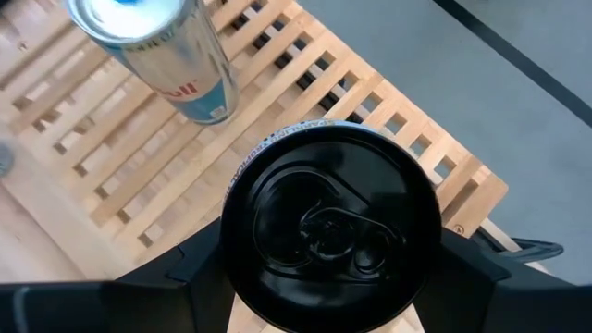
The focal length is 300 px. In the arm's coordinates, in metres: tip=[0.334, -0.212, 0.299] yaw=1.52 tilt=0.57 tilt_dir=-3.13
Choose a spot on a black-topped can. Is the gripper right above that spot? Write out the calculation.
Black-topped can: at (329, 222)
Spot straight below the gripper: (322, 219)
Gap right in the image: about 0.000 m
Gap up in the image: about -0.002 m
Image right, in the arm's axes = (cos(yaw), sin(yaw)) = (cos(1.52), sin(1.52)) = (0.051, 0.999)
Image up, in the arm's axes = (-sin(yaw), cos(yaw)) = (-0.999, 0.051)
Move = gap right * image right + gap up * image up = 0.000 * (0.051, 0.999) + (-0.002) * (-0.999, 0.051) = (0.002, 0.000) m
Goal = tip + move = (0.334, -0.212) + (0.002, 0.000) = (0.336, -0.212) m
Length of the move = sqrt(0.002^2 + 0.000^2) = 0.002 m
Lined up (within 0.02 m)? 0.002 < 0.02, so yes
